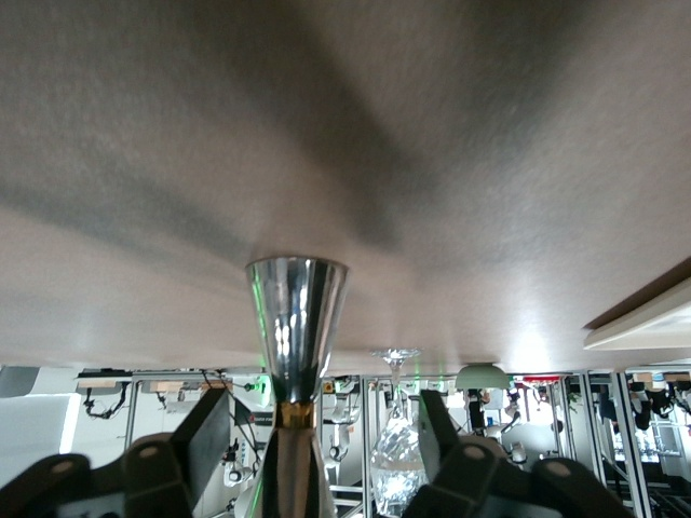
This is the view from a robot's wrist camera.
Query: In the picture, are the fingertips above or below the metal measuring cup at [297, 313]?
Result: Below.
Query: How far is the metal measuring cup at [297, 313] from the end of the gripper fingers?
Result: Approx. 5.0 cm.
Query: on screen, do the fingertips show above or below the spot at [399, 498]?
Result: Above.
